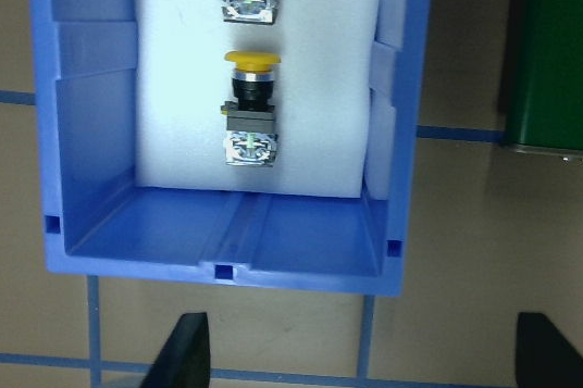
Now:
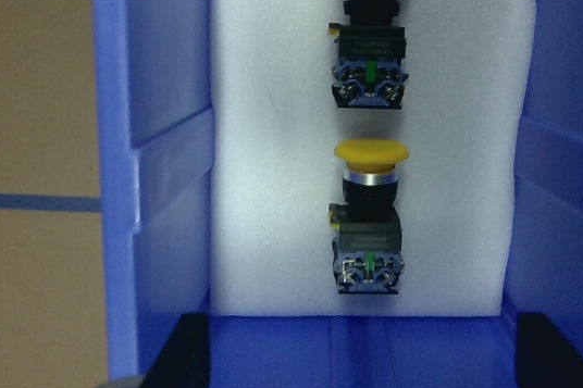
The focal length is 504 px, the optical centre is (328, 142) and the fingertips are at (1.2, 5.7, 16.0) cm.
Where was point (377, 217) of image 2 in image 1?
[257, 108]
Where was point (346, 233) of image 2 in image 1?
[232, 117]
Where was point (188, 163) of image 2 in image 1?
[109, 51]
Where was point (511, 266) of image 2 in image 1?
[368, 161]
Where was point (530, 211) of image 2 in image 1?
[380, 117]
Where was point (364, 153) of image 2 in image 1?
[247, 57]
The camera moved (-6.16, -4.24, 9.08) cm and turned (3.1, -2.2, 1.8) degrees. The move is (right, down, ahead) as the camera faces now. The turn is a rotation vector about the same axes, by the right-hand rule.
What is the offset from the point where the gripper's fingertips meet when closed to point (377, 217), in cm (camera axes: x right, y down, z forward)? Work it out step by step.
Match in image 1: (257, 108)
Lens distortion: small
Corrected for the turn = (257, 108) rotated by (-3.1, 2.2, -1.8) degrees = (276, 137)
Disparity in x = 276 - 377 = -101 px
Pixels from centre = 276 - 328 = -52 px
Depth = (focal length * move right - pixels from centre * move ahead) / disparity = (504 * (-6.16) - (-52) * 9.08) / (-101) = (-3104.64 - (-472.16)) / (-101) = -2632.48 / (-101) = 26.1 cm
Right of the camera = (x - centre x) * depth / focal length = (377 - 328) * 26.1 / 504 = 2.5 cm
Down from the camera = (y - centre y) * depth / focal length = (217 - 142) * 26.1 / 504 = 3.9 cm
From the fingertips = (right, down, depth) - fingertips = (2.5, 3.9, 26.1) - (1.2, 5.7, 16.0) = (1.3, -1.8, 10.1) cm
If I closed now, would that point be between the fingertips? no
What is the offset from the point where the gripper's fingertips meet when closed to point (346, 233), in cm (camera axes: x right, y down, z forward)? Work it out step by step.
Match in image 1: (232, 117)
Lens distortion: small
Corrected for the turn = (232, 117) rotated by (-3.1, 2.2, -1.8) degrees = (252, 147)
Disparity in x = 252 - 346 = -94 px
Pixels from centre = 252 - 328 = -76 px
Depth = (focal length * move right - pixels from centre * move ahead) / disparity = (504 * (-6.16) - (-76) * 9.08) / (-94) = (-3104.64 - (-690.08)) / (-94) = -2414.56 / (-94) = 25.7 cm
Right of the camera = (x - centre x) * depth / focal length = (346 - 328) * 25.7 / 504 = 0.9 cm
Down from the camera = (y - centre y) * depth / focal length = (233 - 142) * 25.7 / 504 = 4.6 cm
From the fingertips = (right, down, depth) - fingertips = (0.9, 4.6, 25.7) - (1.2, 5.7, 16.0) = (-0.3, -1.1, 9.7) cm
If I closed now, would that point be between the fingertips? no
